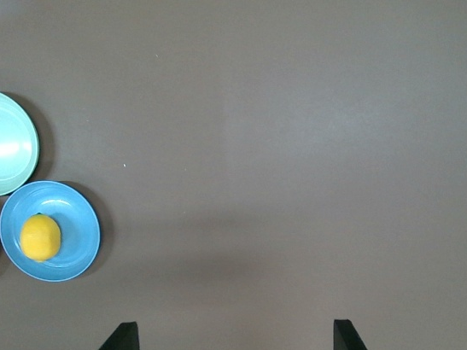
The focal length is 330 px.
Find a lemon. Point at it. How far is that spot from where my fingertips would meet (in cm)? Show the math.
Where the fingertips would meet: pixel (236, 326), depth ≈ 16.4 cm
Lemon: pixel (40, 232), depth ≈ 59.6 cm
Ahead = object depth - fingertip depth = 59.6 - 16.4 = 43.2 cm
Right of the fingertips ≈ -38.6 cm
Down from the fingertips ≈ -1.2 cm
Straight-line distance = sqrt(ahead^2 + right^2 + down^2) = sqrt(43.2^2 + (-38.6)^2 + (-1.2)^2) = 57.9 cm
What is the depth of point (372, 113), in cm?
59.7
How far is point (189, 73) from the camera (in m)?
0.602
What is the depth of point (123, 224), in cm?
64.7
